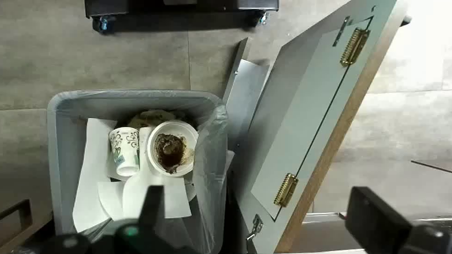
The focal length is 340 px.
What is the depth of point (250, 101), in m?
1.155
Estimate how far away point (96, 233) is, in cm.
86.3
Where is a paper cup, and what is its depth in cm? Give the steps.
Pixel: (123, 136)
Opposite edges: (123, 127), (125, 176)
Span in the image = √((125 − 123)² + (176 − 127)²) = 49 px
True span ≈ 13.3 cm
Distance from the camera = focal length × true span ÷ span in the image = 340 × 13.3 ÷ 49 = 92.3 cm
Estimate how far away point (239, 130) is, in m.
1.138
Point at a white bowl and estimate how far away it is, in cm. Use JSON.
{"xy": [177, 128], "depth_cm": 96.6}
